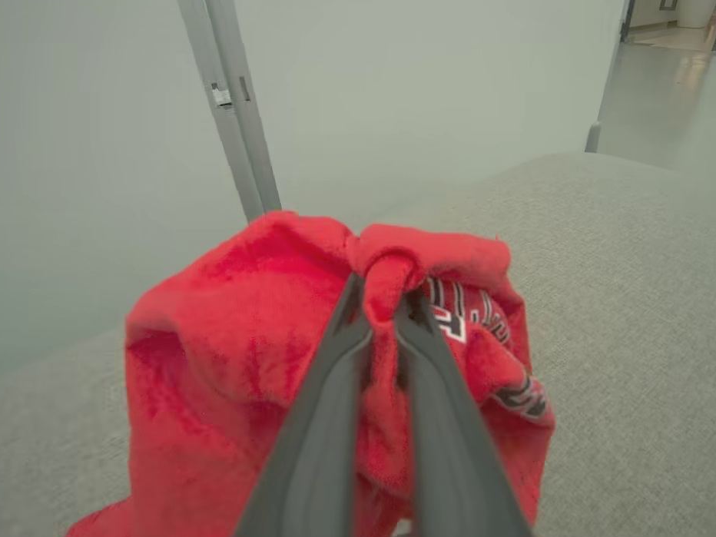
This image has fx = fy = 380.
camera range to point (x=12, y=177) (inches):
18.4
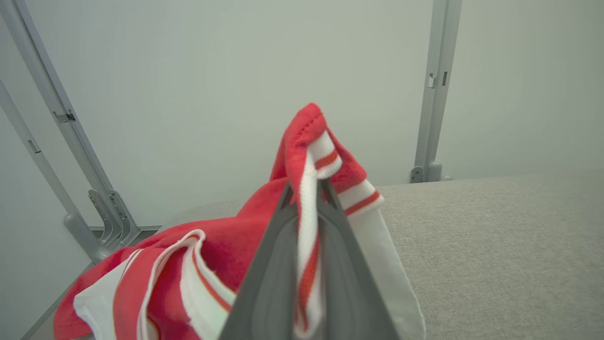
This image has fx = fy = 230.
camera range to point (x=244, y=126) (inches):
25.2
